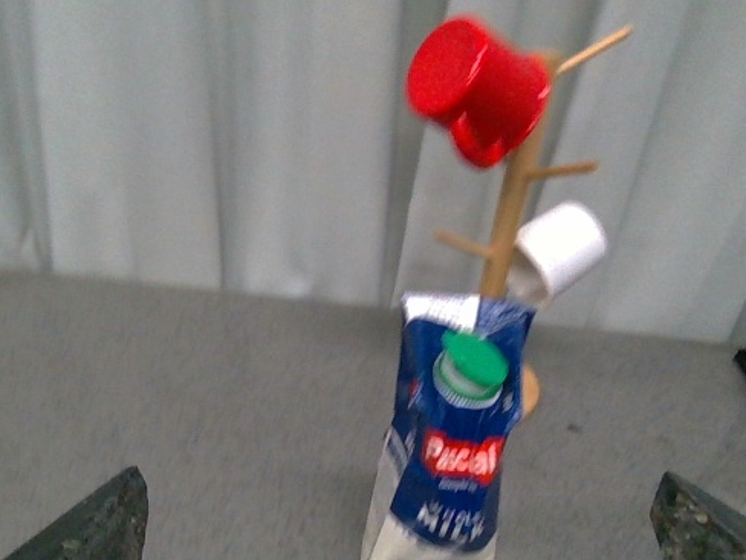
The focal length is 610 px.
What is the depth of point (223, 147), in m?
0.63
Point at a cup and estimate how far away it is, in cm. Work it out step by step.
Position in the image: (471, 84)
Opposite edges: (426, 38), (528, 134)
Span in pixels = √((528 - 426)² + (134 - 38)²) = 140 px
Real span ≈ 9.3 cm
Depth = focal length · real span / span in pixels = 610 · 9.3 / 140 = 40.5 cm
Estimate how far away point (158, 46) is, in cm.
57.1
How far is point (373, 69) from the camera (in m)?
0.56
